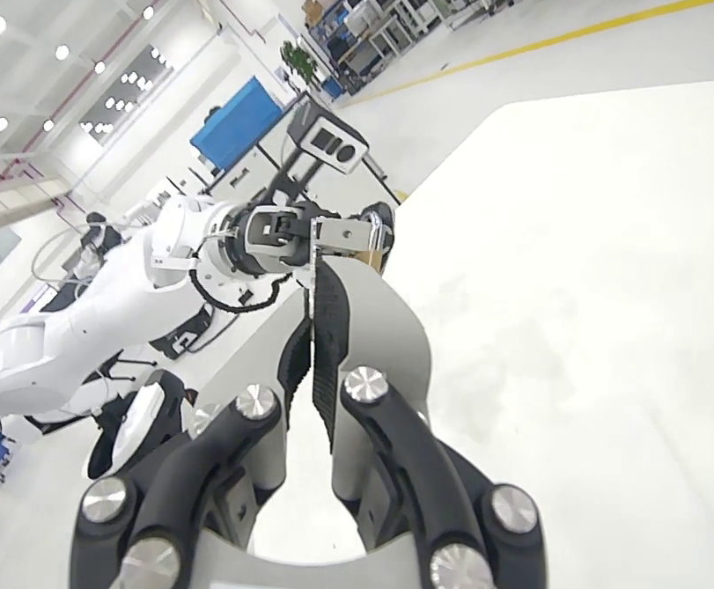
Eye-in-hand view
**Quick one: the point at x=660, y=204 or the point at x=605, y=186, which is farther out from the camera?**
The point at x=605, y=186.

**Straight-line distance, the point at x=605, y=186 to the point at x=42, y=167 (mm)? Spell it out.**
Six thousand eight hundred ninety-six millimetres.

**What's the distance from my viewpoint to the point at x=636, y=97 (mm)? Spell it out.**
Four hundred sixty-one millimetres.

**How far is the point at x=630, y=5 from the point at x=685, y=37 (mm)? Spell it out.**
Seven hundred seventy-six millimetres.

**Work out how far the point at x=42, y=167 is from the camera's viewpoint. Use mm. Spell it out.**
Five thousand two hundred fifty-two millimetres.

**Out of the point at x=685, y=37 and the point at x=475, y=346, which is closer in?**
The point at x=475, y=346.

